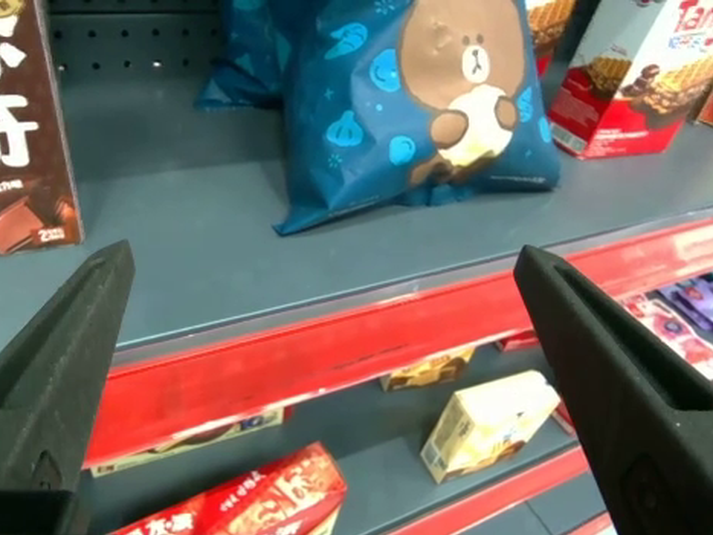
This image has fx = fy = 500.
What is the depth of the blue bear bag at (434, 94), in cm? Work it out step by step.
Real size ≈ 14.5 cm
Edges: (286, 120), (537, 76)
Apparent size = sqrt((537 - 286)^2 + (120 - 76)^2) = 255 px
Distance = focal length * real size / apparent size = 500 * 14.5 / 255 = 28.4 cm
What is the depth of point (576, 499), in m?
0.74
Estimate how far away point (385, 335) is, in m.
0.25
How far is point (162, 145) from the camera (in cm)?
34.6
